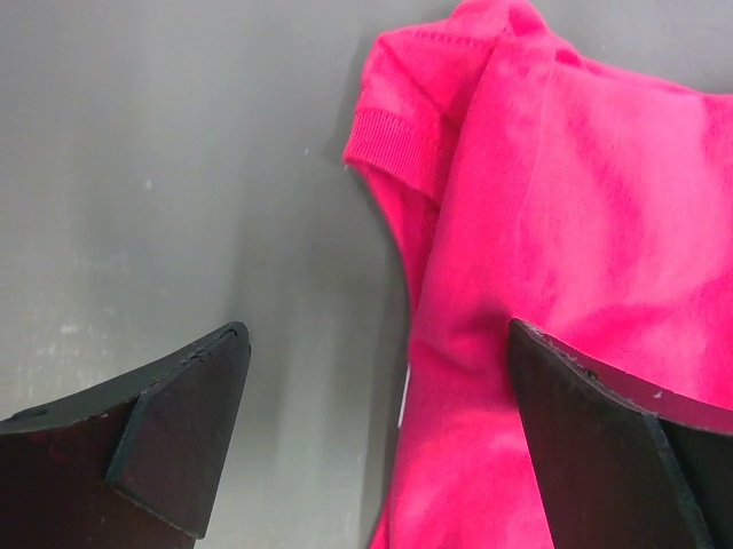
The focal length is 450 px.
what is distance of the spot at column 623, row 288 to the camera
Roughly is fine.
16 cm
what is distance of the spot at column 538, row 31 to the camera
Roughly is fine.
15 cm
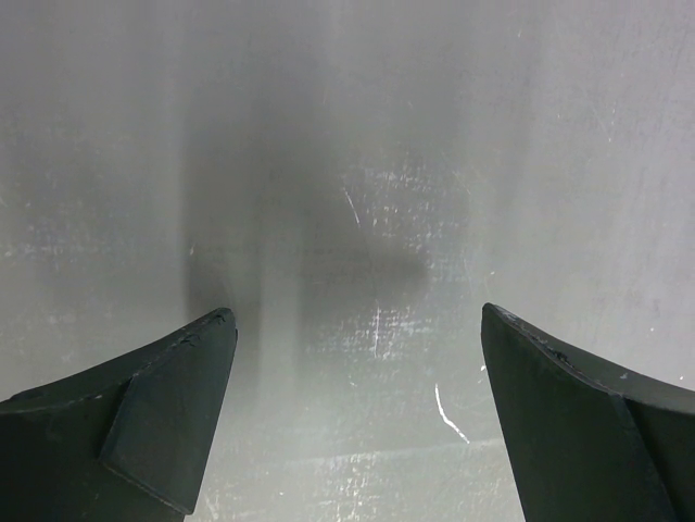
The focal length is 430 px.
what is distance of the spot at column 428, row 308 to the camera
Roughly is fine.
17 cm
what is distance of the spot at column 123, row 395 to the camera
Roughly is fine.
8 cm
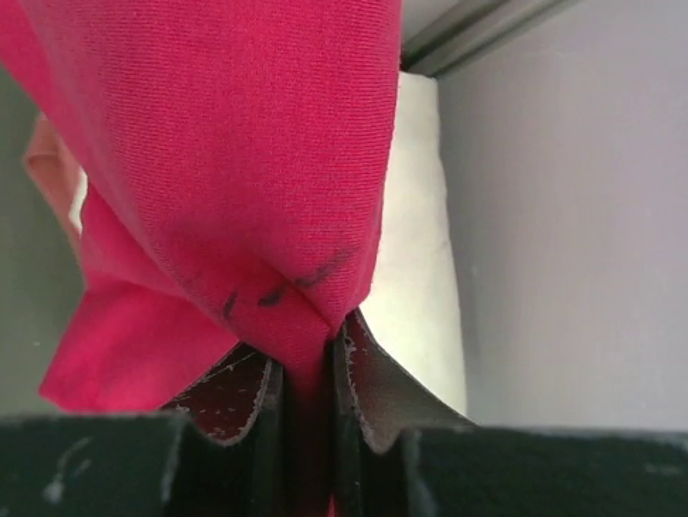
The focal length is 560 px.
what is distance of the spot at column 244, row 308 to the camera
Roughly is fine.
11 cm
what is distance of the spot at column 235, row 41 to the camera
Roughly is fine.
10 cm
